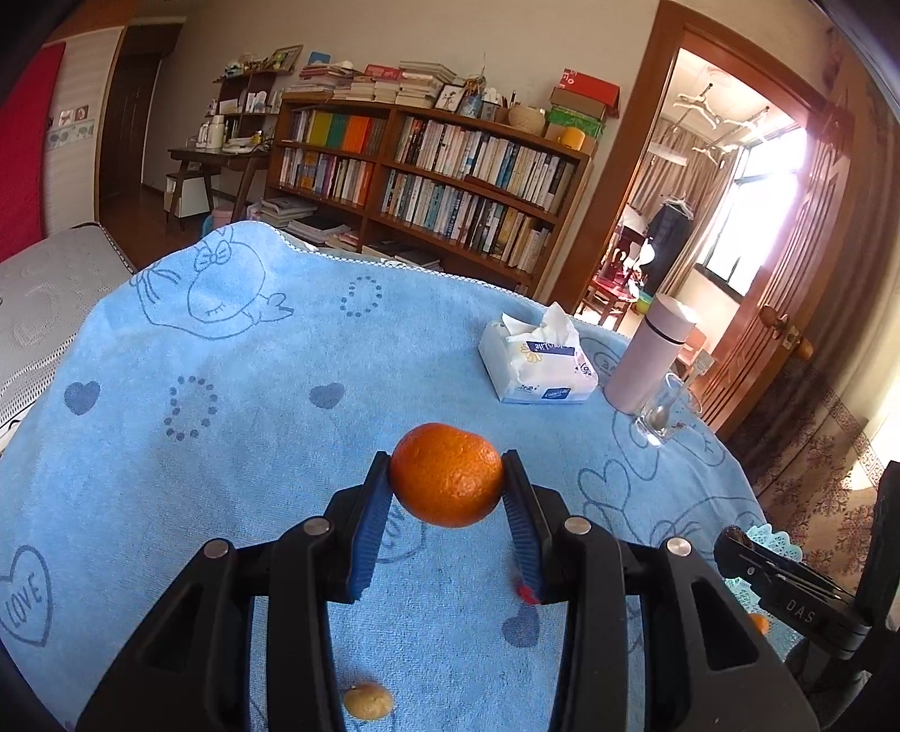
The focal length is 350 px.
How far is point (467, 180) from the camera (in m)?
1.214
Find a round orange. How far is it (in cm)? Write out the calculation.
Location: (445, 471)
Opposite edges: (390, 458), (500, 494)
Apparent size = sqrt((500 - 390)^2 + (494 - 458)^2) = 116 px
Physical size: about 3.6 cm
Distance from the camera = focal length * physical size / apparent size = 350 * 3.6 / 116 = 10.9 cm
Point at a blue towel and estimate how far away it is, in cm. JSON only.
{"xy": [239, 384], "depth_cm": 26.6}
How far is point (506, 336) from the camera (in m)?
0.376
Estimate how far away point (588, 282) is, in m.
1.367
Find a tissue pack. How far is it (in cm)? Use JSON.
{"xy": [541, 364], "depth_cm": 35.9}
